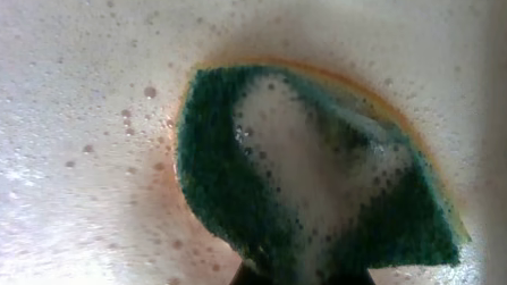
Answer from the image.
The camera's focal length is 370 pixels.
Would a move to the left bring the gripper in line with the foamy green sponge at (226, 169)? yep
